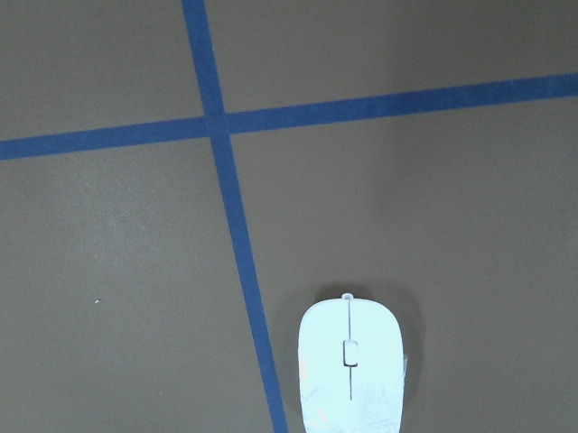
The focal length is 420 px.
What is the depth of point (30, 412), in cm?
30.0
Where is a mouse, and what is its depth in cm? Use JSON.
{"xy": [349, 351], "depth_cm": 23.1}
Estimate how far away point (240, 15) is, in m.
0.18
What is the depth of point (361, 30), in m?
0.18
